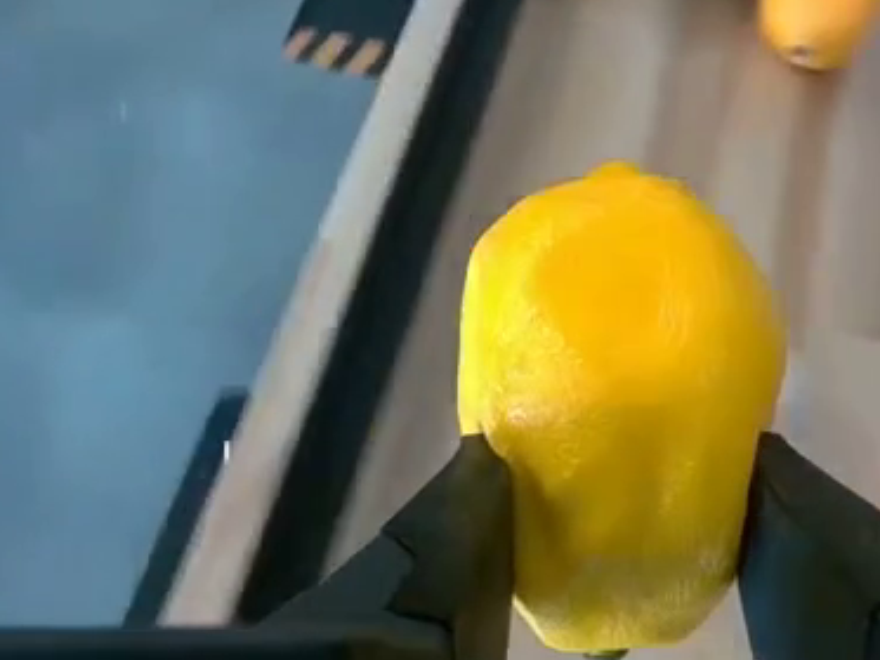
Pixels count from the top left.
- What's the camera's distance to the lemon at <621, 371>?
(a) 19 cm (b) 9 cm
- (b) 9 cm
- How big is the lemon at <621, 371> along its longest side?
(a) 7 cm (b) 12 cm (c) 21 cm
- (a) 7 cm
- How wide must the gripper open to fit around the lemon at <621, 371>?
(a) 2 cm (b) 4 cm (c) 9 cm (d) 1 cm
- (b) 4 cm
